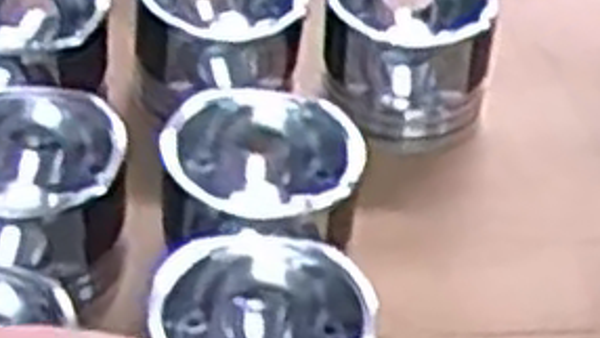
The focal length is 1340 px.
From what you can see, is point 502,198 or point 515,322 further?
point 502,198

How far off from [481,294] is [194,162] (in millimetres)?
191

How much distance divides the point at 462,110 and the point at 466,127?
0.019 m

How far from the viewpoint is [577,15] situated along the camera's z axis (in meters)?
1.053

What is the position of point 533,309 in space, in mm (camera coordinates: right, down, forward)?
(139, 84, 814)

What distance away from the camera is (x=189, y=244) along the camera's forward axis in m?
0.697

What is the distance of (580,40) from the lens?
1.030m

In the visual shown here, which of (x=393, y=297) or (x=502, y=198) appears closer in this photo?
(x=393, y=297)

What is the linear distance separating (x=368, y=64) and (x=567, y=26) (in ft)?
0.739

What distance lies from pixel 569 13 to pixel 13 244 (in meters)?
0.509

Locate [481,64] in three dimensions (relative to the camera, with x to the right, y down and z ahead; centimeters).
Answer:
(11.8, -6.9, 87.9)

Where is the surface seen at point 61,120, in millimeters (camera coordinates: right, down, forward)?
(-141, -28, 787)

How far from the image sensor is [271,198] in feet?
2.466

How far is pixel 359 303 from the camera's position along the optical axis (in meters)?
0.702

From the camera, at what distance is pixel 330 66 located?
89.4 cm

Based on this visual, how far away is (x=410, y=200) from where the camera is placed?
87.6 cm

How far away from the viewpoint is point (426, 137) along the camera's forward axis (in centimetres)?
90.6

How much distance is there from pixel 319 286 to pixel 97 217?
13.0cm

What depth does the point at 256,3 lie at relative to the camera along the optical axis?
37.77 inches

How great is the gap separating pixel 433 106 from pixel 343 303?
224mm
